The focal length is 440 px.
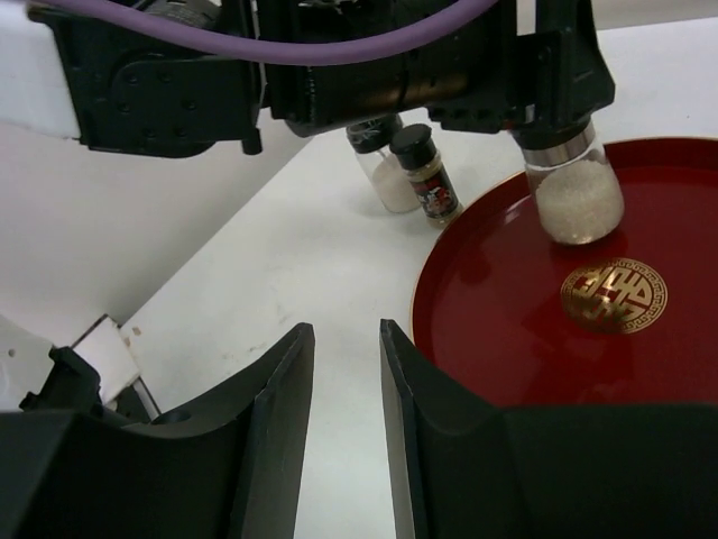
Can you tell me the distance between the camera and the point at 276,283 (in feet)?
1.772

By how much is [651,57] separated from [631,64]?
0.019 meters

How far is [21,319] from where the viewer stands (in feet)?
2.071

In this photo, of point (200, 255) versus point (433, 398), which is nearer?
point (433, 398)

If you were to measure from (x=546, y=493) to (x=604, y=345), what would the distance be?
12.48 inches

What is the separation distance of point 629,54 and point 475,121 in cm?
38.0

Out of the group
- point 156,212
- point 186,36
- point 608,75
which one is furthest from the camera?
point 156,212

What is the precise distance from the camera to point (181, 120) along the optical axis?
19.5 centimetres

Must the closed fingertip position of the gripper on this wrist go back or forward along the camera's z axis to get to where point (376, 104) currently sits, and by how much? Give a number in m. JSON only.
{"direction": "forward", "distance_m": 0.072}

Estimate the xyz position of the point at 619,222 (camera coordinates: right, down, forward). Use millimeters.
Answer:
(214, -42, 362)

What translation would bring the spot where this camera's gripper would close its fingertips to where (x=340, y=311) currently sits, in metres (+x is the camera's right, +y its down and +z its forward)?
(-0.016, 0.020, 0.304)

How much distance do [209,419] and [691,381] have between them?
0.300m

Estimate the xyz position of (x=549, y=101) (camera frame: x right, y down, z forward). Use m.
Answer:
(0.104, -0.095, 0.242)

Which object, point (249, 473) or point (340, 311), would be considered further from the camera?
point (340, 311)

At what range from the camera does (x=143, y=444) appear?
0.134 ft

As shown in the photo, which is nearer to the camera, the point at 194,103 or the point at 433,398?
the point at 433,398

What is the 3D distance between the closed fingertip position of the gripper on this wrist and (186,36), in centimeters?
12.9

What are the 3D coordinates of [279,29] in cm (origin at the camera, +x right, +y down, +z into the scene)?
(-3.5, -10.4, 18.7)

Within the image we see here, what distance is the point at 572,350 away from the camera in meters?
0.312

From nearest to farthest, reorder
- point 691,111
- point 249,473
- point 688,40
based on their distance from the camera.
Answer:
point 249,473 → point 691,111 → point 688,40

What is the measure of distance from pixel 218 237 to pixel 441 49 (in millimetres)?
548

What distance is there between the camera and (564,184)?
0.318m

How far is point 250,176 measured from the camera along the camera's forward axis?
2.612ft

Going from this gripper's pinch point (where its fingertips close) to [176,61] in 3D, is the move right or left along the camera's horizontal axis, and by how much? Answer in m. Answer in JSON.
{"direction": "left", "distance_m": 0.071}

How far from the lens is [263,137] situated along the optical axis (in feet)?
2.589

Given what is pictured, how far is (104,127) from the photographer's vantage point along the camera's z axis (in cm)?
19.5

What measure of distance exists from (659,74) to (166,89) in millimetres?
497
